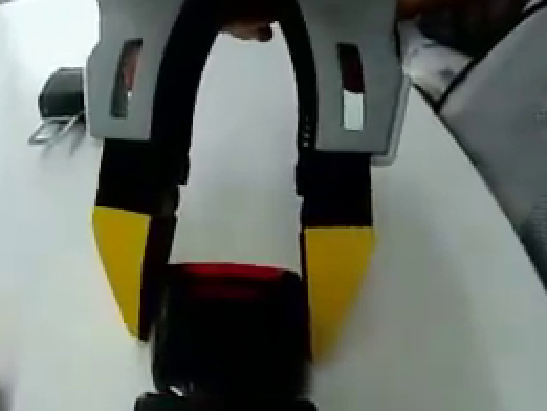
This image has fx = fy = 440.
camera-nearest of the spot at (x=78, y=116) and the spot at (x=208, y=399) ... spot at (x=208, y=399)
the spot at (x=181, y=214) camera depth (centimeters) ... 20.1
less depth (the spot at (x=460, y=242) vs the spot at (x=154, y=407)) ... spot at (x=154, y=407)
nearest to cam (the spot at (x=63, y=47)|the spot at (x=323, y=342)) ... spot at (x=323, y=342)
